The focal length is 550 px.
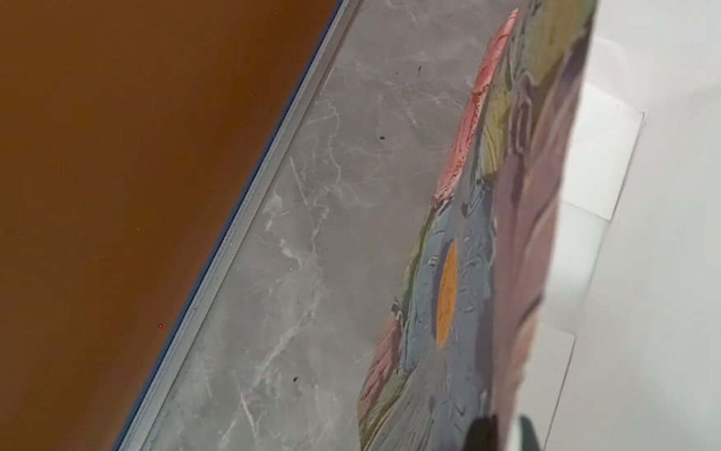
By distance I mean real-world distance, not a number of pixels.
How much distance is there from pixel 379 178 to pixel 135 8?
186mm

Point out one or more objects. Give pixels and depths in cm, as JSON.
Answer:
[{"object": "orange wall", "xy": [28, 75], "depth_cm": 33.7}]

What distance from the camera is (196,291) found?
0.470m

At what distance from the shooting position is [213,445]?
41.1 cm

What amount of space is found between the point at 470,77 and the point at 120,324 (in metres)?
0.289

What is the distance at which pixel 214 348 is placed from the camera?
433 millimetres

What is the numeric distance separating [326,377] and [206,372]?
84 mm

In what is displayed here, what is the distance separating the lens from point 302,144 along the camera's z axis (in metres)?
0.466

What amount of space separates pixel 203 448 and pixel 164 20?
0.846 ft

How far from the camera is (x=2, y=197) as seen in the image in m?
0.346

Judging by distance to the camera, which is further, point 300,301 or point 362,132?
point 362,132

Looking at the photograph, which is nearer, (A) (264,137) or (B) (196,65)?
(B) (196,65)

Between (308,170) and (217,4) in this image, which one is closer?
(217,4)

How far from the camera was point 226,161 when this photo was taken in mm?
469

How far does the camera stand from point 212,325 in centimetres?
44.0

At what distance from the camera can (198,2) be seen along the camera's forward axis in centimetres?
40.9

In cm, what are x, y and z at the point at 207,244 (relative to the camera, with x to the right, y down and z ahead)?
(-10.8, 0.9, 47.3)

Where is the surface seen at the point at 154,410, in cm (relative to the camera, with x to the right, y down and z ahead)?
(-12.6, 10.8, 43.6)
